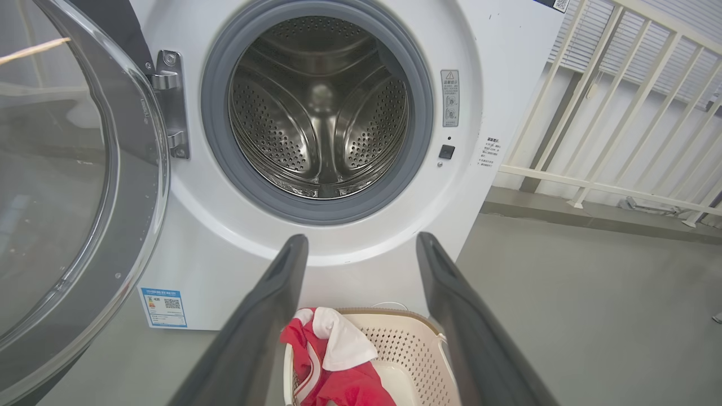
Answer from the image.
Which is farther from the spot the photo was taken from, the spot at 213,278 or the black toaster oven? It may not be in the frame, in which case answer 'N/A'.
N/A
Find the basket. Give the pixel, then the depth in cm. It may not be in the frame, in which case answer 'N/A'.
406,344, 56 cm
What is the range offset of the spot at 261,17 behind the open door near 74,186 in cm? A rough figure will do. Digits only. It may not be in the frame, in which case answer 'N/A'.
10
